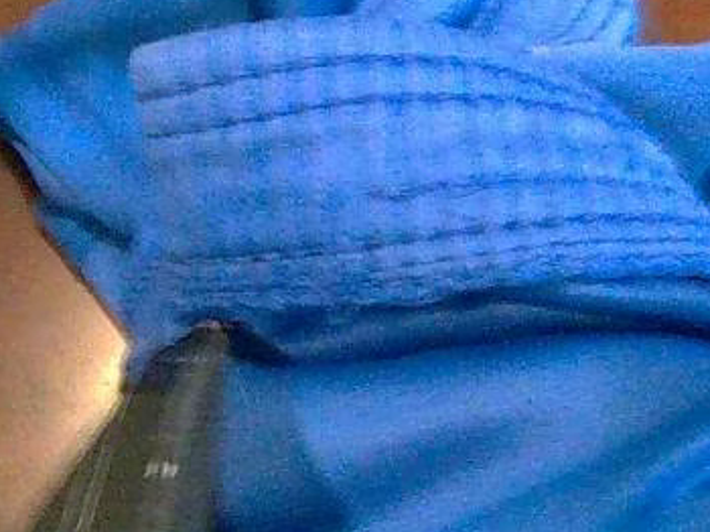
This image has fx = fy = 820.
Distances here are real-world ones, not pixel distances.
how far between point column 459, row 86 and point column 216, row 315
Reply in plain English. Roughly 0.040 m in a straight line.
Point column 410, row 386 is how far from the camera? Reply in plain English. It's roughly 0.100 m from the lens.
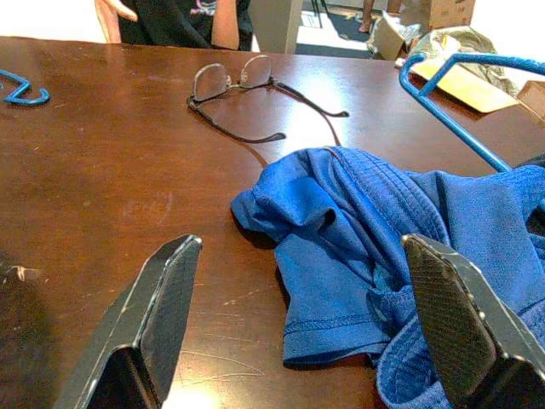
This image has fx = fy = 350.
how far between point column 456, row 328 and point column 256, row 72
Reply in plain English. Roughly 0.446 m in a straight line.
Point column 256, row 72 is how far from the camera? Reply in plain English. It's roughly 0.468 m from the lens.
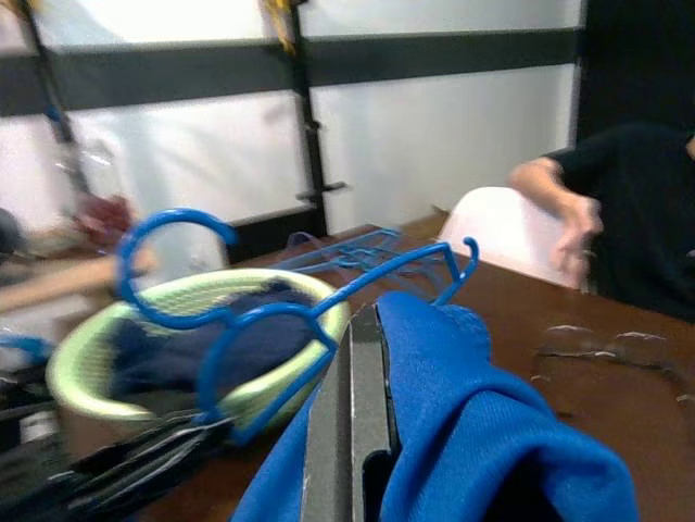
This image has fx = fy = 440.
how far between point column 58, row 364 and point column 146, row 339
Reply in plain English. Roughly 0.094 m in a straight line.
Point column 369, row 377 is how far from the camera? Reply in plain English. It's roughly 0.074 m from the lens.
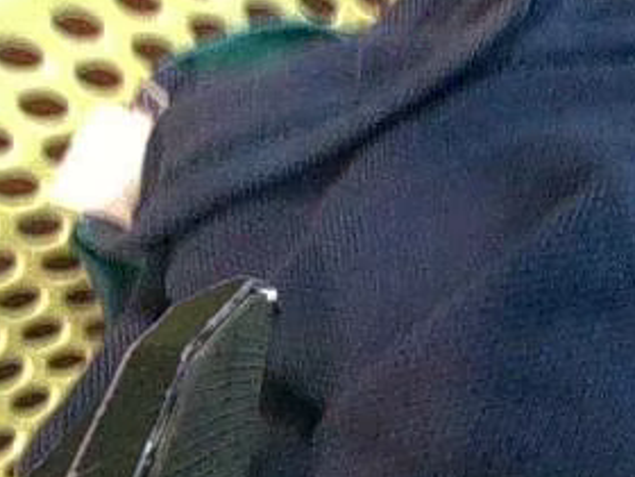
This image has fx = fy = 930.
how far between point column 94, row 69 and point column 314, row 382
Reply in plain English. Roughly 0.086 m in a straight line.
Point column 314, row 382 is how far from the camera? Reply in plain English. It's roughly 0.125 m from the lens.
